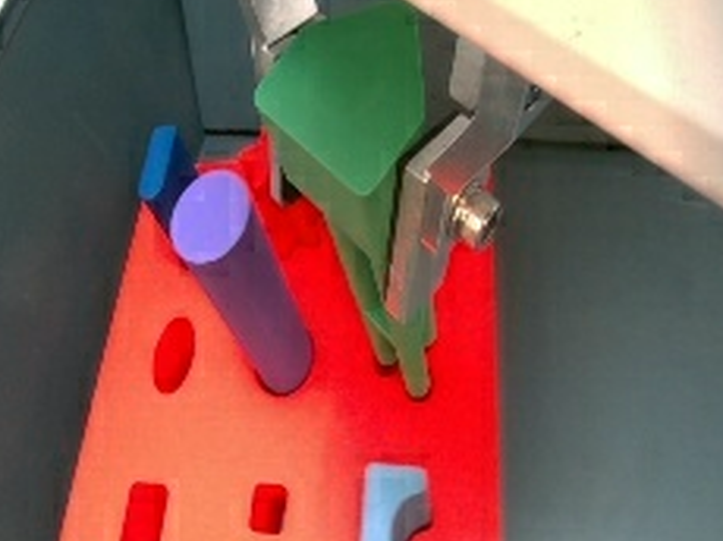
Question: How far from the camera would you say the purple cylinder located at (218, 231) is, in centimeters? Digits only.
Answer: 19

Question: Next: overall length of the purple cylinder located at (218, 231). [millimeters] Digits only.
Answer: 99

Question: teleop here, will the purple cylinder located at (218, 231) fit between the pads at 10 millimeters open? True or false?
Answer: false

